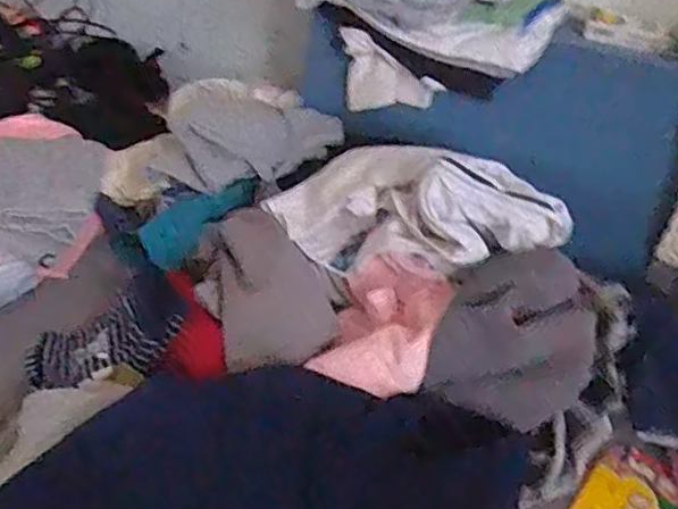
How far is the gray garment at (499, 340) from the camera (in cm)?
68.6
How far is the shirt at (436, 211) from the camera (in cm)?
77.2
